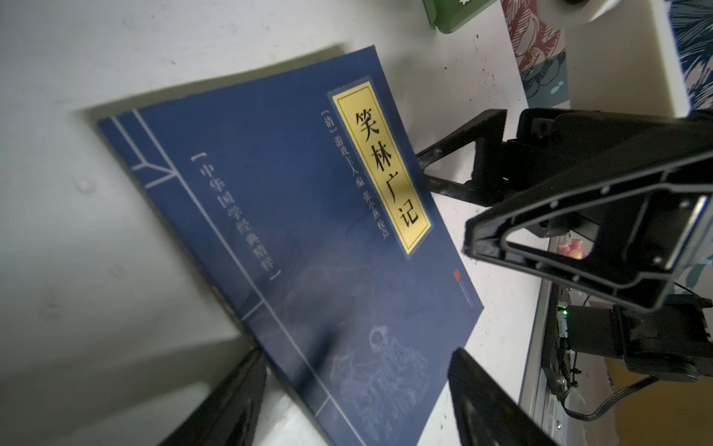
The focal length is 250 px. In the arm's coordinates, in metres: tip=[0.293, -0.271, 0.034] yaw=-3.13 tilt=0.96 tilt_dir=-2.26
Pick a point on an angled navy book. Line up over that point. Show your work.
Angled navy book: at (276, 169)
Going straight down, the gripper lands at: (333, 351)
Gap right in the image ~ -0.031 m
Gap up in the image ~ 0.067 m
Image right, in the arm's axes = (cos(yaw), sin(yaw)) = (cos(-3.13), sin(-3.13)) = (-1.000, -0.012)
Image up, in the arm's axes = (-sin(yaw), cos(yaw)) = (0.012, -1.000)
Move = gap right * image right + gap up * image up = -0.031 * (-1.000, -0.012) + 0.067 * (0.012, -1.000) = (0.032, -0.067) m
New position = tip + move = (0.293, -0.271) + (0.032, -0.067) = (0.325, -0.338) m
Distance to move = sqrt(0.032**2 + (-0.067)**2) = 0.074 m
Lined up before the move (within 0.02 m)? 0.074 >= 0.02, so no
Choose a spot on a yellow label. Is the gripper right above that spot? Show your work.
Yellow label: at (357, 104)
Going straight down, the gripper lands at: (333, 351)
Gap right in the image ~ 0.009 m
Gap up in the image ~ 0.111 m
Image right, in the arm's axes = (cos(yaw), sin(yaw)) = (cos(-3.13), sin(-3.13)) = (-1.000, -0.012)
Image up, in the arm's axes = (-sin(yaw), cos(yaw)) = (0.012, -1.000)
Move = gap right * image right + gap up * image up = 0.009 * (-1.000, -0.012) + 0.111 * (0.012, -1.000) = (-0.008, -0.111) m
New position = tip + move = (0.293, -0.271) + (-0.008, -0.111) = (0.285, -0.382) m
Distance to move = sqrt((-0.008)**2 + (-0.111)**2) = 0.111 m
Lined up (within 0.02 m)? 0.111 >= 0.02, so no
